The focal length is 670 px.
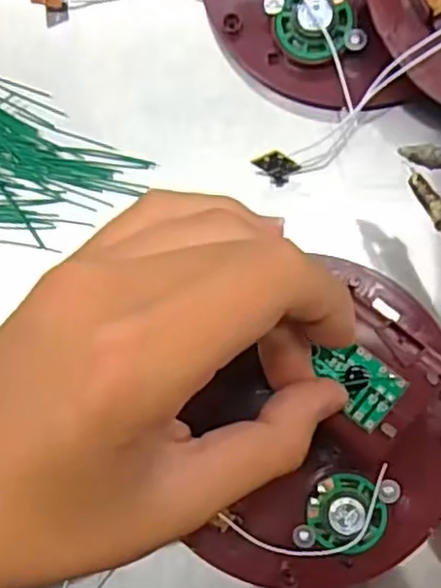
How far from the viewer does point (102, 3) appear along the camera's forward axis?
282mm

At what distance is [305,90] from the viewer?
0.268 m

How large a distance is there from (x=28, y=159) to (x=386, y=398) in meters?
0.171

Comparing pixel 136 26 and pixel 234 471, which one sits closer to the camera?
pixel 234 471

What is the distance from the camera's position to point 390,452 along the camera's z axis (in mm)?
229

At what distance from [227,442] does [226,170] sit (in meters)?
0.120

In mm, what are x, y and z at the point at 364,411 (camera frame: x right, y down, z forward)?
(50, 41, 230)

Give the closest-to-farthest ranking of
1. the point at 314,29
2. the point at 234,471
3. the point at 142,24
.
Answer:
the point at 234,471 → the point at 314,29 → the point at 142,24

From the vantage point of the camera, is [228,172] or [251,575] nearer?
[251,575]

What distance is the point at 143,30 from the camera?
0.279 metres

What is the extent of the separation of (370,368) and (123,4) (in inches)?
7.05

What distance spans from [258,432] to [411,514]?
0.080 m

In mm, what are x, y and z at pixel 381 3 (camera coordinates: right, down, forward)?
(56, -101, 239)

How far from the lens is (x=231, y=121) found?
0.898ft

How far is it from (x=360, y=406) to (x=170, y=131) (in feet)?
0.432

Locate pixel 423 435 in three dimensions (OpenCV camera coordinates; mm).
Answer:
(73, 52, 240)

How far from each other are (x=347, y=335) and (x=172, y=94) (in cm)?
13.4

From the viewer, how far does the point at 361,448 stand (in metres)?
0.230

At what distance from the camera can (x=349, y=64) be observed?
0.258m

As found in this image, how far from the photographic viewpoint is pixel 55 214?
0.276 meters

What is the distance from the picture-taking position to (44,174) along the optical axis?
0.278m

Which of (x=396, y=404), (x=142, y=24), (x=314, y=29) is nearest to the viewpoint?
(x=396, y=404)

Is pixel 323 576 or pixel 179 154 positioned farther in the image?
pixel 179 154
